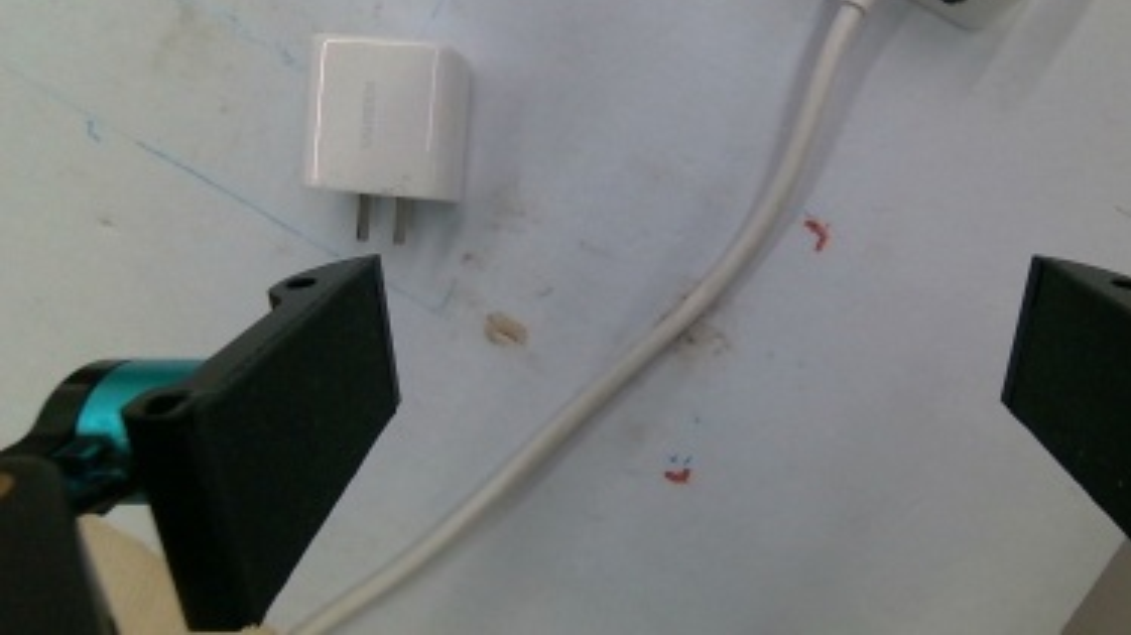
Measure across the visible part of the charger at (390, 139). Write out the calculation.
Actual size ≈ 4.8 cm
Edges: (310, 133), (467, 145)
Size in the image = √((467 − 310)² + (145 − 133)²) = 157 px
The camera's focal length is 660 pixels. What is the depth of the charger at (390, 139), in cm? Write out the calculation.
Distance = focal length × actual size / size in the image = 660 × 4.8 / 157 = 20.2 cm
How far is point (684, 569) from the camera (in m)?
0.24
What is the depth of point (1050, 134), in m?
0.22
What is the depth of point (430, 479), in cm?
24.0
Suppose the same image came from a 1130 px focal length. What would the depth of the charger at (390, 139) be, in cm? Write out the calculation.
Distance = focal length × actual size / size in the image = 1130 × 4.8 / 157 = 34.5 cm
